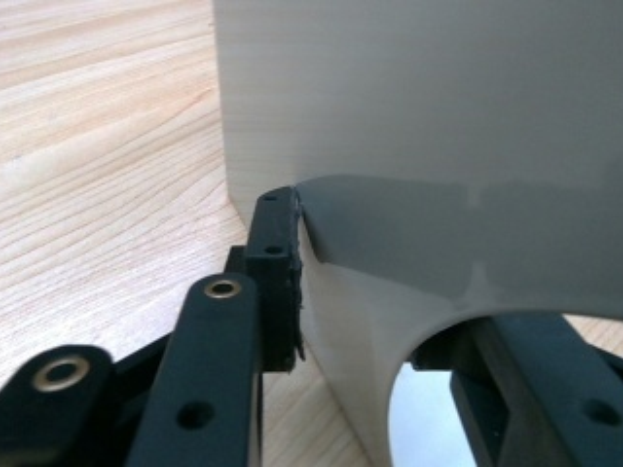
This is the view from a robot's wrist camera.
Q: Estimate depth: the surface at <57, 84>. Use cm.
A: Around 21.2 centimeters
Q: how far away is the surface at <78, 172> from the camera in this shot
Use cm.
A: Around 17.7 centimeters
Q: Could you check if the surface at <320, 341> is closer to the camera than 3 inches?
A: No
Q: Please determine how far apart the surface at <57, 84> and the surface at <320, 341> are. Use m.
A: Around 0.191 meters
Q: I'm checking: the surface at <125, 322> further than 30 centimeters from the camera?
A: No
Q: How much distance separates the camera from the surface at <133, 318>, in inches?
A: Around 5.5 inches
